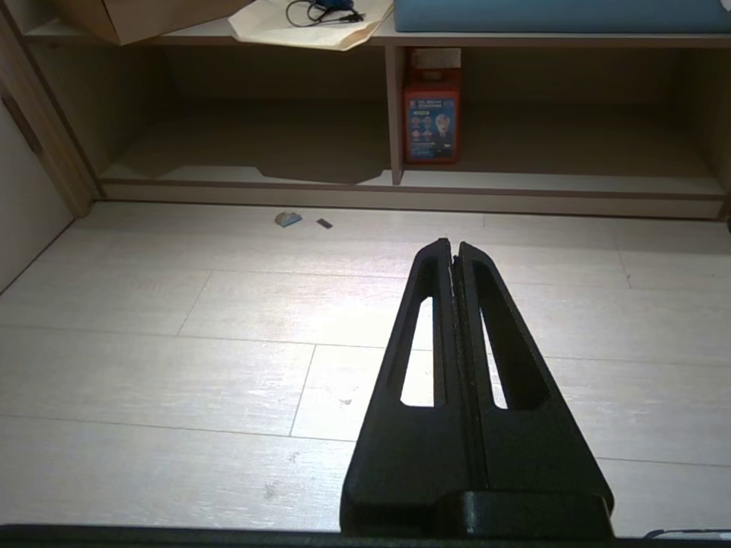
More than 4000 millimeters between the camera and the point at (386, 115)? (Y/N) N
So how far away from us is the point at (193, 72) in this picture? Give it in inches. It's roughly 64.6 inches from the lens.
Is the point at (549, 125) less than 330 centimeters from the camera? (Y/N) Y
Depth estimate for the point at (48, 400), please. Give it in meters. Depth: 0.952 meters.
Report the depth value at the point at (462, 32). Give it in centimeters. Approximately 99.1 centimeters.
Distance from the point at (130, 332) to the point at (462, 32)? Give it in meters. They're about 0.912 meters apart.
